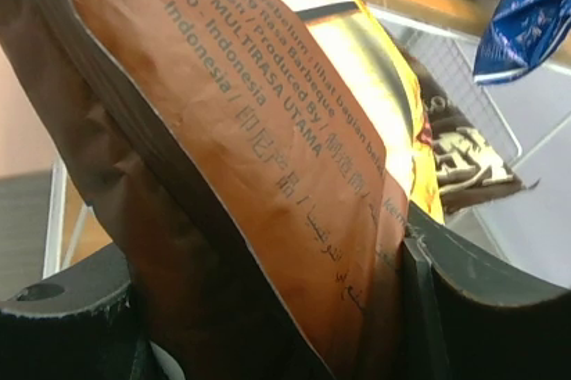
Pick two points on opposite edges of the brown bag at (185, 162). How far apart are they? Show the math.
Real size ≈ 4.4 cm
Opposite edges: (94, 205), (345, 88)
Apparent size = sqrt((345 - 94)^2 + (205 - 88)^2) = 277 px
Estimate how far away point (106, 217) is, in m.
0.08
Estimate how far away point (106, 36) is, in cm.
6.9
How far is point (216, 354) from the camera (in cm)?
8.0
